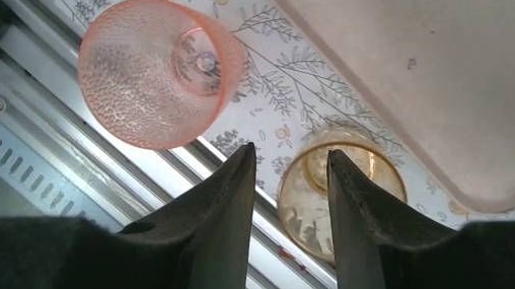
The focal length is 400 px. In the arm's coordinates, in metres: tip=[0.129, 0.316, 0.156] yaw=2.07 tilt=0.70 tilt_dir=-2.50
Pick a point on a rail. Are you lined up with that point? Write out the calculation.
Rail: pixel (62, 139)
Where the gripper would land if lowered vertically: (317, 98)
Gap right in the picture ≈ -0.203 m
Gap up in the picture ≈ -0.038 m
Picture right, in the arm's axes = (cos(yaw), sin(yaw)) = (cos(2.07), sin(2.07)) = (-0.479, 0.878)
Picture up, in the arm's axes = (-sin(yaw), cos(yaw)) = (-0.878, -0.479)
Move = gap right × picture right + gap up × picture up = -0.203 × (-0.479, 0.878) + (-0.038) × (-0.878, -0.479) = (0.131, -0.160) m
New position = tip + move = (0.129, 0.316) + (0.131, -0.160) = (0.260, 0.156) m
Distance to move = √(0.131² + (-0.160)²) = 0.207 m
Lined up (within 0.02 m)? 0.207 ≥ 0.02, so no
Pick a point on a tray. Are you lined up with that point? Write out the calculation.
Tray: pixel (476, 47)
Where the gripper would land if lowered vertically: (317, 98)
Gap right in the picture ≈ 0.109 m
Gap up in the picture ≈ 0.039 m
Picture right, in the arm's axes = (cos(yaw), sin(yaw)) = (cos(2.07), sin(2.07)) = (-0.479, 0.878)
Picture up, in the arm's axes = (-sin(yaw), cos(yaw)) = (-0.878, -0.479)
Move = gap right × picture right + gap up × picture up = 0.109 × (-0.479, 0.878) + 0.039 × (-0.878, -0.479) = (-0.086, 0.077) m
New position = tip + move = (0.129, 0.316) + (-0.086, 0.077) = (0.043, 0.393) m
Distance to move = √((-0.086)² + 0.077²) = 0.115 m
Lined up (within 0.02 m)? 0.115 ≥ 0.02, so no
